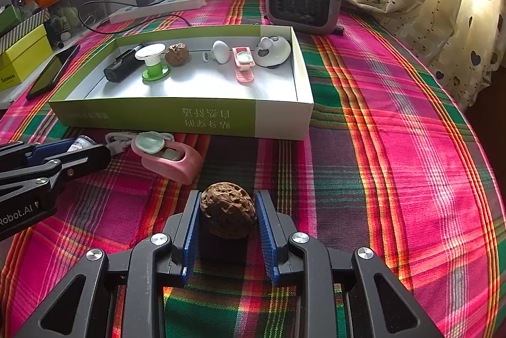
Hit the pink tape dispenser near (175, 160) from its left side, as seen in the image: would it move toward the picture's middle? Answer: yes
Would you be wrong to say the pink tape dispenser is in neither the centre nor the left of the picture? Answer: yes
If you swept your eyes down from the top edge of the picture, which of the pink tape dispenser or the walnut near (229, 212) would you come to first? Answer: the pink tape dispenser
